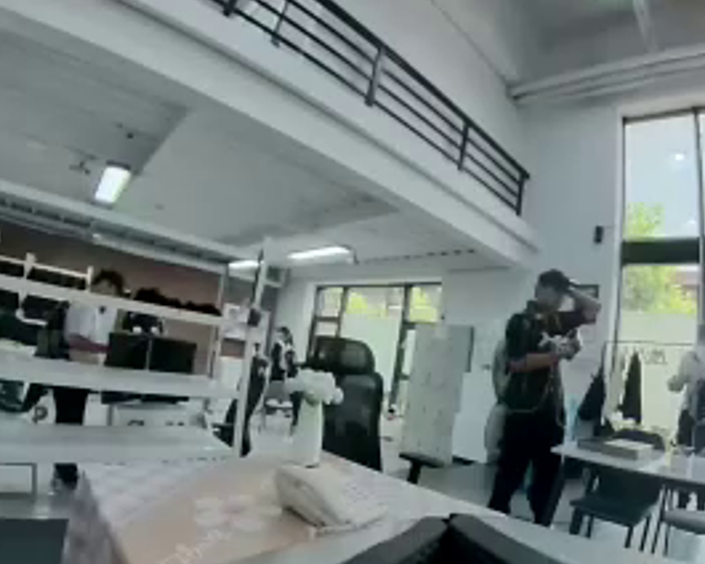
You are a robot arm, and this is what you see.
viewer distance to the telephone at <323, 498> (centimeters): 70
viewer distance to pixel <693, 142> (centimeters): 352
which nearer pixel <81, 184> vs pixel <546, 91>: pixel <81, 184>
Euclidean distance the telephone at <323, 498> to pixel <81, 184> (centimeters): 418
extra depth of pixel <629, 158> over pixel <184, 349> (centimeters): 105
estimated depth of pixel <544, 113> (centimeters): 493
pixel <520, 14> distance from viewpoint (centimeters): 467
